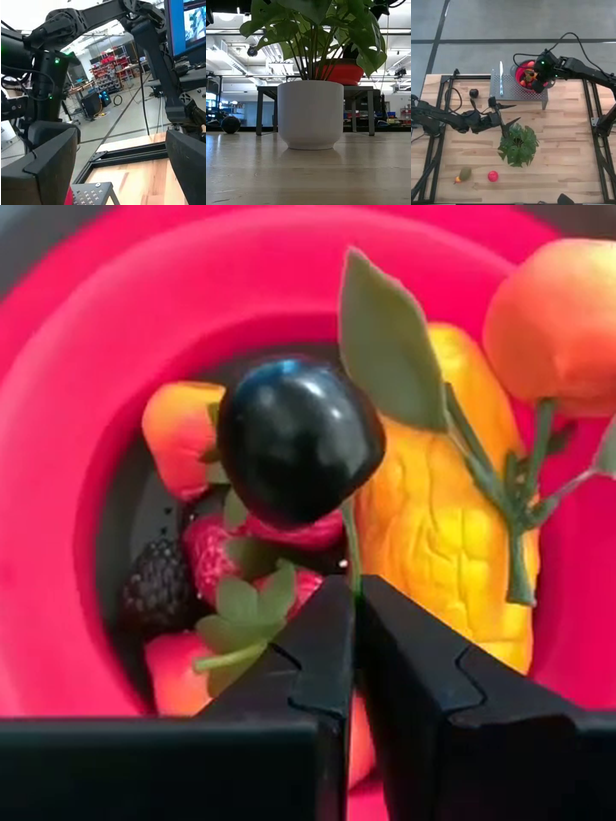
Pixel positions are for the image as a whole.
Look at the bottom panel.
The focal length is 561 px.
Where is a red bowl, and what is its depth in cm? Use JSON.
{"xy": [24, 428], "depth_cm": 13.6}
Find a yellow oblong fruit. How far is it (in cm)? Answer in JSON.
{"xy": [444, 530], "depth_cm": 12.9}
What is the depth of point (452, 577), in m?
0.127
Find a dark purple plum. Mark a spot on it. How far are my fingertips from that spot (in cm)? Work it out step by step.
Where the fingertips would meet: at (367, 605), depth ~ 10.9 cm
Dark purple plum: at (298, 436), depth ~ 8.6 cm
Ahead = object depth - fingertip depth = 8.6 - 10.9 = -2.3 cm
Right of the fingertips ~ -1.3 cm
Down from the fingertips ~ -3.0 cm
Distance = sqrt(ahead**2 + right**2 + down**2) = sqrt((-2.3)**2 + (-1.3)**2 + (-3.0)**2) = 4.0 cm
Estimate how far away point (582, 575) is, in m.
0.148
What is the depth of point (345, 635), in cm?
7.9
